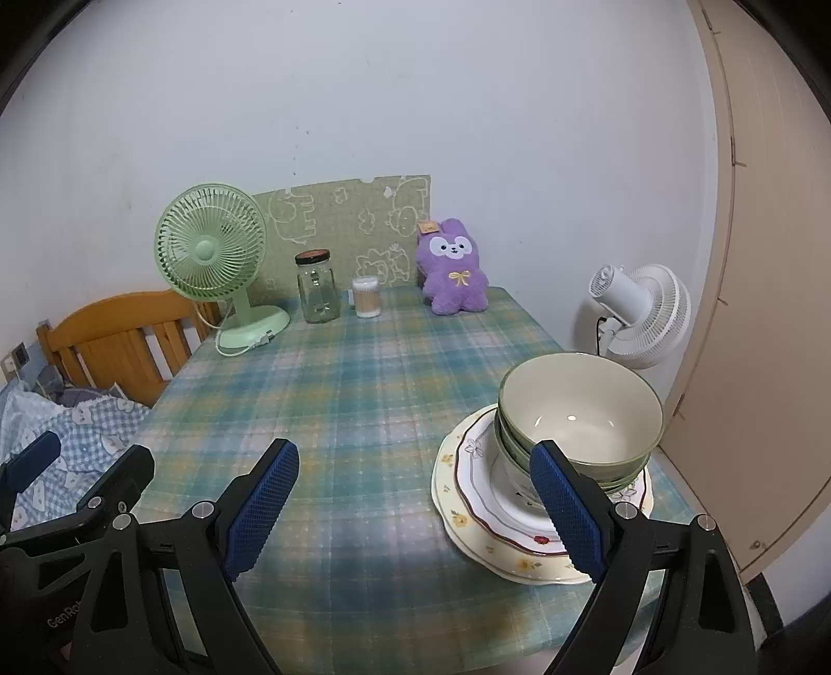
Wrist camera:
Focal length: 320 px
Operator: Passing an item from the spot of the white fan to the spot of the purple plush toy, which image direction does it move: left or right?
Robot: left
Operator: If I poke the white fan on its left side, will it slide toward the centre of the photo?
Robot: no
